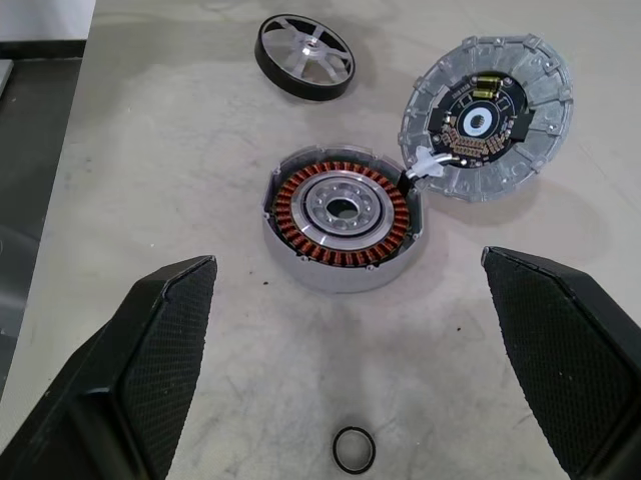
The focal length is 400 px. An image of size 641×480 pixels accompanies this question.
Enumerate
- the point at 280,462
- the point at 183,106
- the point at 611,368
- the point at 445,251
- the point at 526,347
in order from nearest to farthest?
1. the point at 611,368
2. the point at 526,347
3. the point at 280,462
4. the point at 445,251
5. the point at 183,106

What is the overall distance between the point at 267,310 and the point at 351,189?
86 mm

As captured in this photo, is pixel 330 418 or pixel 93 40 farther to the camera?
pixel 93 40

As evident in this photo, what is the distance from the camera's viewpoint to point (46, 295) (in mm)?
210

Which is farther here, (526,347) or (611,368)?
(526,347)

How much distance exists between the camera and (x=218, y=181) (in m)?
0.263

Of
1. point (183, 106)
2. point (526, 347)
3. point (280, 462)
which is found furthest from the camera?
point (183, 106)

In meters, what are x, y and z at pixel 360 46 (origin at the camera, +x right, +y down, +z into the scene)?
(0.039, -0.186, 0.374)

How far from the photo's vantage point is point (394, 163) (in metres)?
0.245

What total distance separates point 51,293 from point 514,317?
22.6 centimetres

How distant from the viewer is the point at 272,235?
0.209 metres

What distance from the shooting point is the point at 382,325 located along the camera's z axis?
209 mm

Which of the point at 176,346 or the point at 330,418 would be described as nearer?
the point at 176,346

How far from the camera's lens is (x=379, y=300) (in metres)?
0.217

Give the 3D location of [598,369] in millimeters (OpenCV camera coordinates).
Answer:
(45, 21, 63)

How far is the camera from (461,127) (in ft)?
0.726

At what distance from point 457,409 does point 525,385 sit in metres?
0.116

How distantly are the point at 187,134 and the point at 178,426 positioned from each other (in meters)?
0.253

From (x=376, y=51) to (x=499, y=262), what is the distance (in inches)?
13.02

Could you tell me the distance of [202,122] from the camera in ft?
0.977

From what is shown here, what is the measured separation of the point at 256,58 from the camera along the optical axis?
32.4cm

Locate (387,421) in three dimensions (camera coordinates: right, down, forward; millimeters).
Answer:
(32, 84, 182)

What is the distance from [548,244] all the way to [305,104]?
203 millimetres
